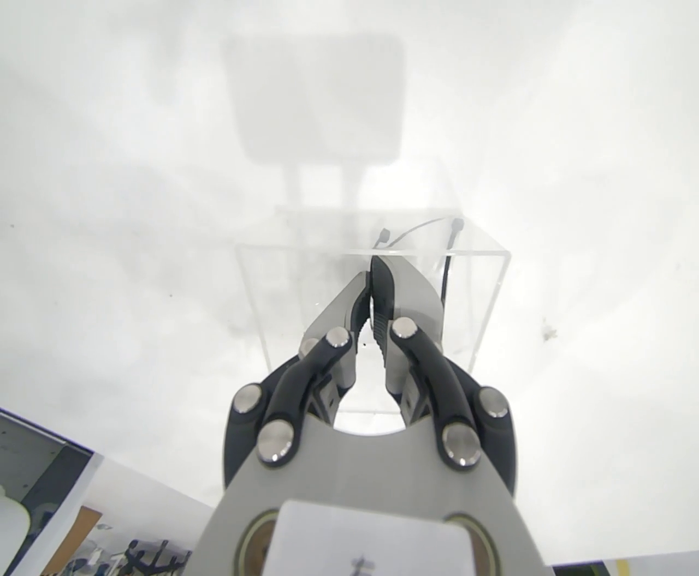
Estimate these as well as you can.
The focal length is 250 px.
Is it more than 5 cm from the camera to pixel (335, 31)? yes
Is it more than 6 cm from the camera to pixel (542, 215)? yes
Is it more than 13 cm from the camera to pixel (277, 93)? no
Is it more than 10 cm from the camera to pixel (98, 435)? yes
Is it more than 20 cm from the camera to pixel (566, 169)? no
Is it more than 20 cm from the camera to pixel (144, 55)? no
